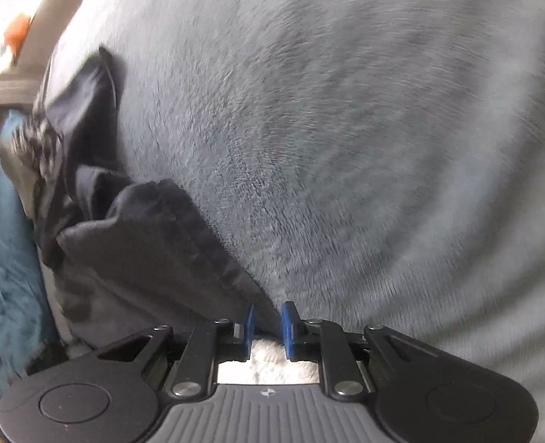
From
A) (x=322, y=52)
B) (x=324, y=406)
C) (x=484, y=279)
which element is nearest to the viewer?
(x=324, y=406)

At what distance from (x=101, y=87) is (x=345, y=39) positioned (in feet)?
0.88

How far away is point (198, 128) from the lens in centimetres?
20.6

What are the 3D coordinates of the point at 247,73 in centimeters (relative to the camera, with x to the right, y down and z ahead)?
(-1.8, -10.8, 17.9)

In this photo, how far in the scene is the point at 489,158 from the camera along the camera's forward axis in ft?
0.35

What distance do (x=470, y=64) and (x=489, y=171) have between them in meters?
0.06

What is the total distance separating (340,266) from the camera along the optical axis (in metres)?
0.16

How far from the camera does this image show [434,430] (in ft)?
0.11

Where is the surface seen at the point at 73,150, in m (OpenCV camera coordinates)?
(-0.230, -0.088, 0.252)

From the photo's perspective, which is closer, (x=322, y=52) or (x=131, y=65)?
(x=322, y=52)

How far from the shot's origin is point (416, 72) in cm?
12.2

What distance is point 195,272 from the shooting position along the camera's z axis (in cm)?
21.3

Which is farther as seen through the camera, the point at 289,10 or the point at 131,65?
the point at 131,65

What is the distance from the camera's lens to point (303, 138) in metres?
0.16

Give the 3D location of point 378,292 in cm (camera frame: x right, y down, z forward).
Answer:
(6.1, 3.9, 14.5)

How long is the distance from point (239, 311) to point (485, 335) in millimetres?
172

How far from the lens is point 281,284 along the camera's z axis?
180 mm

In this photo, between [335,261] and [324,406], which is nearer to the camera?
[324,406]

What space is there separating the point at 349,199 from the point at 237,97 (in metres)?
0.11

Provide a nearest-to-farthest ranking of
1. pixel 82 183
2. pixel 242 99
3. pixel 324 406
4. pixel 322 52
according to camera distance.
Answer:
pixel 324 406 → pixel 322 52 → pixel 242 99 → pixel 82 183

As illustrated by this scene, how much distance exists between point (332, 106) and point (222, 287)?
5.95 inches

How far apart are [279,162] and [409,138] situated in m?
0.08

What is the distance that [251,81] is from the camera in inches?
7.01
